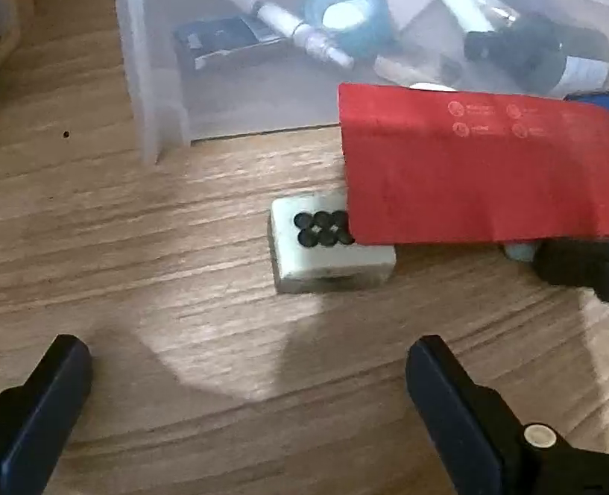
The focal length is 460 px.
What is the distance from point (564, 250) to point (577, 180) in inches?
1.13

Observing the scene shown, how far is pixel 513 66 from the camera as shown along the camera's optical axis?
6.70 inches

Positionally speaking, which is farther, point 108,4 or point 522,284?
point 108,4

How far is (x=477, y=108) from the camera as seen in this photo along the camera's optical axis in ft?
0.48

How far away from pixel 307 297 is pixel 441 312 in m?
0.04

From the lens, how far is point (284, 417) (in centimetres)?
11.7

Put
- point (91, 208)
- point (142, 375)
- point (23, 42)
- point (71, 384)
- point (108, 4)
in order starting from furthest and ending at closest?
point (108, 4)
point (23, 42)
point (91, 208)
point (142, 375)
point (71, 384)

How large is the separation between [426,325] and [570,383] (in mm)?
59

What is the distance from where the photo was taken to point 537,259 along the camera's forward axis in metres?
0.14

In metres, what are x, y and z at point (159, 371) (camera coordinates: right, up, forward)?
(-0.039, -0.034, 0.118)

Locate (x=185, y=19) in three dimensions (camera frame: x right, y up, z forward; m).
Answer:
(-0.031, 0.061, 0.110)

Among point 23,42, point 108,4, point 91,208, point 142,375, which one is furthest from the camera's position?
point 108,4

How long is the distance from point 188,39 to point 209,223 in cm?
5.9

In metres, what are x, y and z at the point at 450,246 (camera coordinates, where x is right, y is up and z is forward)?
(0.051, 0.000, 0.155)

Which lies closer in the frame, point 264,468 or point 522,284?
point 264,468

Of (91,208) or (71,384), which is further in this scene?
(91,208)

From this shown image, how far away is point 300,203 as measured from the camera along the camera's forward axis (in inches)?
5.28

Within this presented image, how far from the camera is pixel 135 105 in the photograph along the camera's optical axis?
5.06 inches

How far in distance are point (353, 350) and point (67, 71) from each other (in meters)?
0.17

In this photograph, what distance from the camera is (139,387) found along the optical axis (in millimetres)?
115

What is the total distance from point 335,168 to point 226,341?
0.08 m

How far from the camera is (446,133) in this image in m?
0.14

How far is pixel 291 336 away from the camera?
13.0cm
